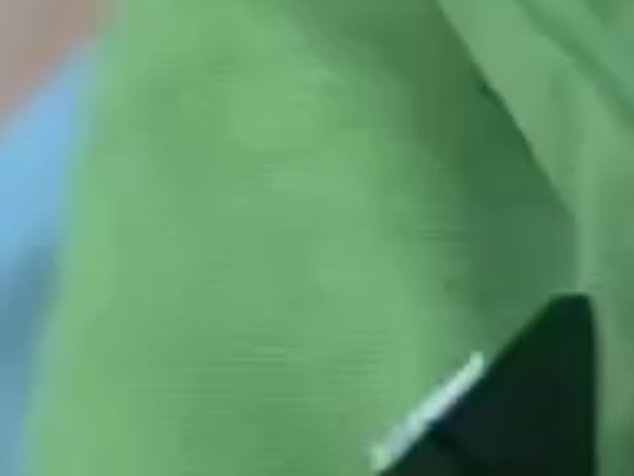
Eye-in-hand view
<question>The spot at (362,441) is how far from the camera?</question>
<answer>Looks like 6.7 inches.</answer>
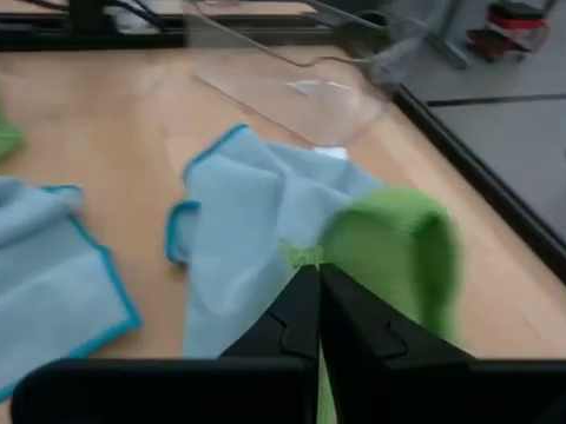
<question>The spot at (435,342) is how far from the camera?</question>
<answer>Looks like 2.5 inches.</answer>
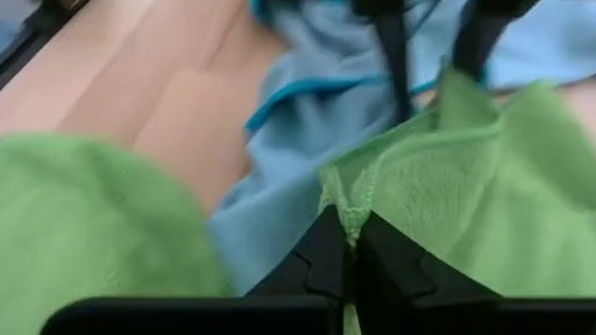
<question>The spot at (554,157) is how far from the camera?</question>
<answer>Looks like 10.3 inches.</answer>
